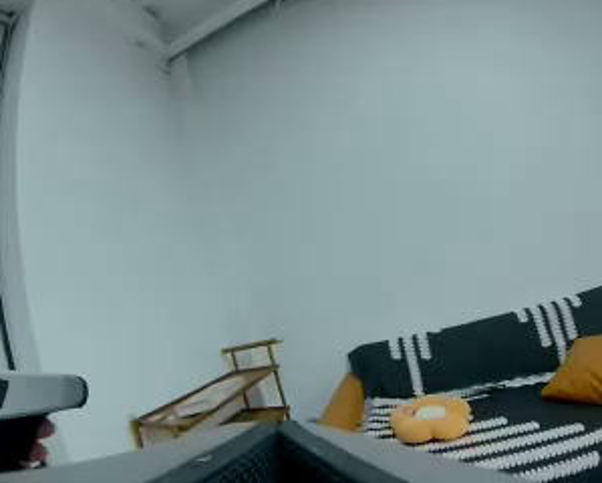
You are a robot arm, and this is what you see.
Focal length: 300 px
Of the point at (423,174) and the point at (174,162), the one in front from the camera's view is the point at (423,174).
The distance from the point at (333,411) to the flower pillow seen at (427,419) is 13.7 inches.
Along the camera's viewing axis, the flower pillow seen at (427,419) is 37.0 inches out.
The distance from the camera to the point at (174,415) is 36.8 inches.
The camera is separated from the point at (156,353) by 46.2 inches.
The photo places the point at (524,425) at a depth of 31.2 inches.
Looking through the camera, the point at (530,421) is about 31.5 inches away.
The point at (333,411) is at a depth of 41.2 inches.
